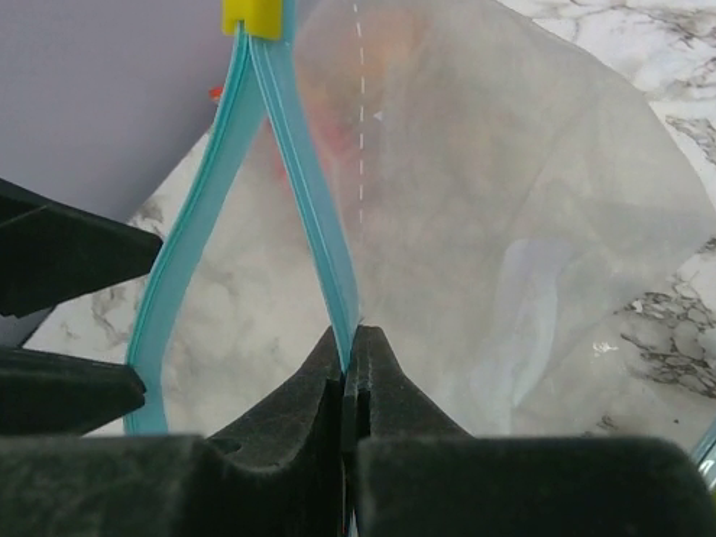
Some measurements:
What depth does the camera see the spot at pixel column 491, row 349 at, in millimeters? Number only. 401
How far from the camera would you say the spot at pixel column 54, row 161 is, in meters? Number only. 0.564
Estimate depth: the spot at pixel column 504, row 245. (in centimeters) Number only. 42.9
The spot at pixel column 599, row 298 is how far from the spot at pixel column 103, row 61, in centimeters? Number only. 49.0
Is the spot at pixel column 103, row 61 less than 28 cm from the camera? no
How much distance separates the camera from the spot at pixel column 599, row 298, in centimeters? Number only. 38.5
